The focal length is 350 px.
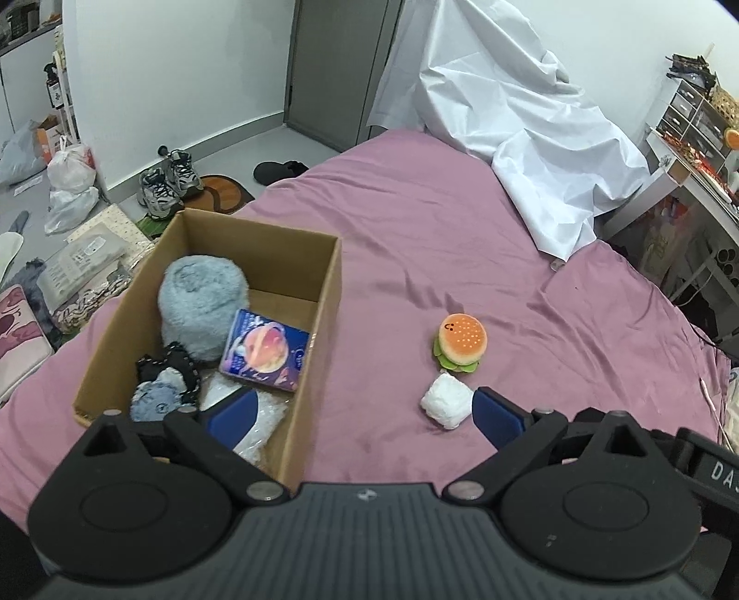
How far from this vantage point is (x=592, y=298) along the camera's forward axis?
1.383 ft

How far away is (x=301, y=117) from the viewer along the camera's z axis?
4.628 feet

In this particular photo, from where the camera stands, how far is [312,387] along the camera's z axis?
0.230m

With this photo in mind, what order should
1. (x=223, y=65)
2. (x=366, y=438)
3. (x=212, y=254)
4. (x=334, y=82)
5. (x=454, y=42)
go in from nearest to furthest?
(x=366, y=438) < (x=212, y=254) < (x=454, y=42) < (x=223, y=65) < (x=334, y=82)

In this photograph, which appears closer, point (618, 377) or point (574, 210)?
point (618, 377)

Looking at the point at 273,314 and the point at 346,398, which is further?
the point at 273,314

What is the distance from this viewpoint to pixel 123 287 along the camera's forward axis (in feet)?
2.561

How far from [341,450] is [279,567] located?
238 millimetres

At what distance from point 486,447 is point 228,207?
107.3 cm

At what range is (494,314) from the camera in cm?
36.7

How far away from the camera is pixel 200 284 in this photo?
0.255 meters

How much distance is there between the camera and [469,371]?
1.007ft

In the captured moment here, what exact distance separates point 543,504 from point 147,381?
280 mm

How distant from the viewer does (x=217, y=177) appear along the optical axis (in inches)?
45.30

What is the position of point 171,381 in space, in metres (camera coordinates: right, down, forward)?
(-0.154, 0.058, 0.238)

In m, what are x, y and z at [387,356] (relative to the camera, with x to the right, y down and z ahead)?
(0.021, 0.045, 0.321)

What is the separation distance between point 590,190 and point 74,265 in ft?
4.348

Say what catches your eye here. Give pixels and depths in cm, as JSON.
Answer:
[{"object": "small grey plush", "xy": [154, 397], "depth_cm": 22.1}, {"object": "burger plush", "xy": [460, 342], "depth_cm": 30.9}, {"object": "box", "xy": [329, 296], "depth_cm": 25.5}, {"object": "fluffy blue roll", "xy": [200, 306], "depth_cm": 23.9}, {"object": "crumpled white cloth", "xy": [512, 120], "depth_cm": 61.4}, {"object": "purple packet", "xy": [264, 351], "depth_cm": 25.7}]
